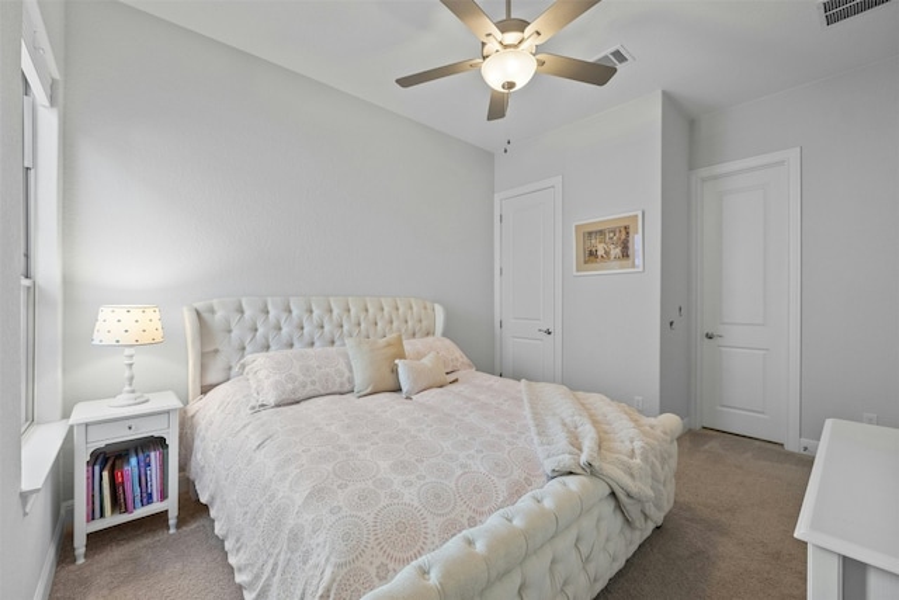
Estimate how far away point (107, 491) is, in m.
1.84
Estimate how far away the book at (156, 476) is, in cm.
196.3
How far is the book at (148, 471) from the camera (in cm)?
195.4
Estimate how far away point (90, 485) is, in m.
1.81
